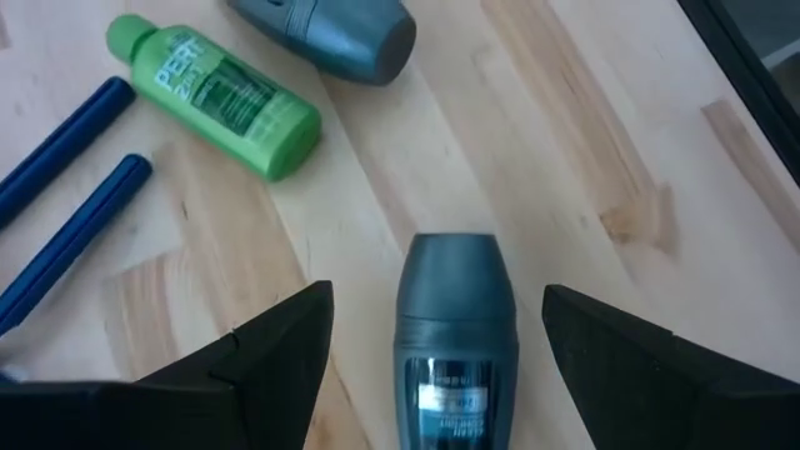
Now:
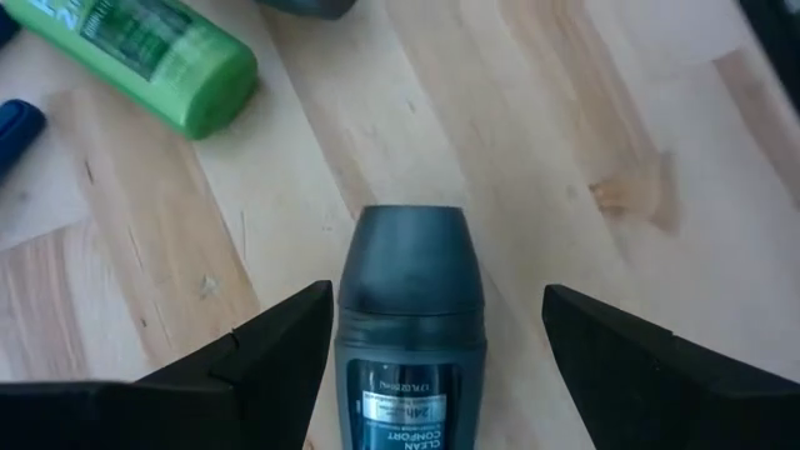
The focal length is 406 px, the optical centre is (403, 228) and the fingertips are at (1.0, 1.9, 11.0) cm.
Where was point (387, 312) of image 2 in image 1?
[434, 319]
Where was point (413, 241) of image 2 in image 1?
[455, 262]
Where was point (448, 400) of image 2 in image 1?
[488, 392]
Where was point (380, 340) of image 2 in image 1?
[430, 342]
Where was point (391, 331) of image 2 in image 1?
[438, 334]
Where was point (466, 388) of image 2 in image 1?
[503, 382]
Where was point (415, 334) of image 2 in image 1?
[458, 336]
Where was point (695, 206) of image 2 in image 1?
[693, 232]
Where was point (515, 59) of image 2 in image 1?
[531, 110]
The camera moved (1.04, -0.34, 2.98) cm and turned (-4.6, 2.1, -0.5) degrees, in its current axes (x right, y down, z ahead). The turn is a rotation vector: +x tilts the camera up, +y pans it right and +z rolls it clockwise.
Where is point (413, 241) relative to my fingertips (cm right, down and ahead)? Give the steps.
Match in image 1: (455, 262)
Lens distortion: small
Without the rotation = (455, 262) rotated by (4.6, -2.1, 0.5) degrees = (440, 230)
Parallax in x = 440 − 413 = 27 px
Pixels from centre = 440 − 403 = 37 px
Depth = (focal length × move right − pixels from centre × move ahead) ÷ parallax = (406 × 1.04 − 37 × 2.98) ÷ 27 = (422.24 − 110.26) ÷ 27 = 311.98 ÷ 27 = 11.6 cm
Right of the camera = (x − centre x) × depth ÷ focal length = (413 − 403) × 11.6 ÷ 406 = 0.3 cm
Down from the camera = (y − centre y) × depth ÷ focal length = (241 − 228) × 11.6 ÷ 406 = 0.4 cm
Offset = (right, down, depth) − fingertips = (0.3, 0.4, 11.6) − (1.0, 1.9, 11.0) = (-0.7, -1.5, 0.6) cm
Is that point where the fingertips would close? maybe
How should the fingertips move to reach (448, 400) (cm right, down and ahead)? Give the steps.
Match in image 1: (488, 392)
Lens distortion: small
Without the rotation = (488, 392) rotated by (4.6, -2.1, 0.5) degrees = (469, 355)
Parallax in y = 355 − 400 = -45 px
Pixels from centre = 355 − 228 = 127 px
Depth = (focal length × move down − pixels from centre × move ahead) ÷ parallax = (406 × (-0.34) − 127 × 2.98) ÷ (-45) = (-138.04 − 378.46) ÷ (-45) = -516.5 ÷ (-45) = 11.5 cm
Right of the camera = (x − centre x) × depth ÷ focal length = (448 − 403) × 11.5 ÷ 406 = 1.3 cm
Down from the camera = (y − centre y) × depth ÷ focal length = (400 − 228) × 11.5 ÷ 406 = 4.9 cm
Offset = (right, down, depth) − fingertips = (1.3, 4.9, 11.5) − (1.0, 1.9, 11.0) = (0.3, 3.0, 0.5) cm
Is that point where the fingertips would close? no
